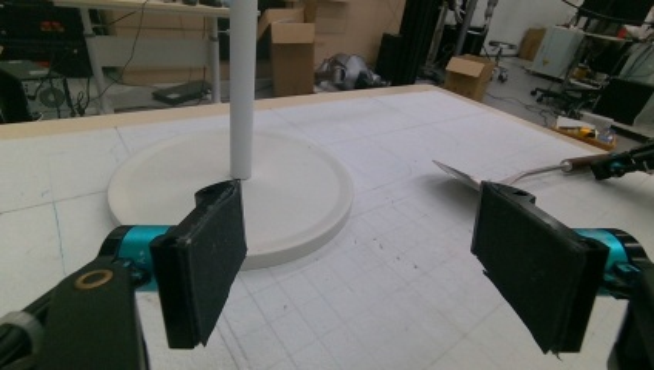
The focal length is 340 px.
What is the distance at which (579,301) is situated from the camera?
0.066 meters

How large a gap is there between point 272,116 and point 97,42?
1.673 meters

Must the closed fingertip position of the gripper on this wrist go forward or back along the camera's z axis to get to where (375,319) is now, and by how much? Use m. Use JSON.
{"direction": "forward", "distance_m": 0.097}

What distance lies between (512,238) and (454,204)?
0.265 m

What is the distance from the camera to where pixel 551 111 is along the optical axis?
9.986ft

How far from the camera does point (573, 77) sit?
3.551 metres

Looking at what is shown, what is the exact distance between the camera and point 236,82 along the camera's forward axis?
26.1 cm

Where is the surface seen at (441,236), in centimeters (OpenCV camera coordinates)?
(9.9, 4.5, 29.0)

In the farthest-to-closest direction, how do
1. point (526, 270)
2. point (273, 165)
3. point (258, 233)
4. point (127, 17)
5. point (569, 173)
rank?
point (127, 17)
point (569, 173)
point (273, 165)
point (258, 233)
point (526, 270)

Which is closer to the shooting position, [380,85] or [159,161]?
[159,161]

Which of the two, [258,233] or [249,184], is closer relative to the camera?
[258,233]

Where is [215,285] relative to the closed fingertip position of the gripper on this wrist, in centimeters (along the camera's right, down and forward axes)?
(-3.6, 1.7, -3.4)

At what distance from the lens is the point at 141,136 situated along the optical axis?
375 mm

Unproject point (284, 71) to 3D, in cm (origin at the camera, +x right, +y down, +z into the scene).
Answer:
(-29.4, -78.3, 231.3)

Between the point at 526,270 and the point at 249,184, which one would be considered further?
the point at 249,184

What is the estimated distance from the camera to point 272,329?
0.644ft

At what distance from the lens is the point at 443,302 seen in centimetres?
22.9

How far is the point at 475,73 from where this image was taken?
2.729 meters

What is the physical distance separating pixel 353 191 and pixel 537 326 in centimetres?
24.1

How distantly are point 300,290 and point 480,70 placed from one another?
2.956m

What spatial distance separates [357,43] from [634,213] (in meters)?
3.133

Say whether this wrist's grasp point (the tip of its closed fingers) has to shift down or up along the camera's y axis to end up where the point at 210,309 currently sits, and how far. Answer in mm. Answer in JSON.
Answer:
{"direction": "down", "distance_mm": 21}

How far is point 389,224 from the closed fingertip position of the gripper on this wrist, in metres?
0.190

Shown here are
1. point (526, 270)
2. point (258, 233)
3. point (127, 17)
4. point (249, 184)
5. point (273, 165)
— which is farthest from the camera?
point (127, 17)

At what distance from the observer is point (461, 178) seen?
0.343 metres

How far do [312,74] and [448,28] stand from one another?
203.8cm

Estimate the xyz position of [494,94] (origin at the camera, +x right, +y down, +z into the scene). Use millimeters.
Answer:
(1660, -896, 3310)
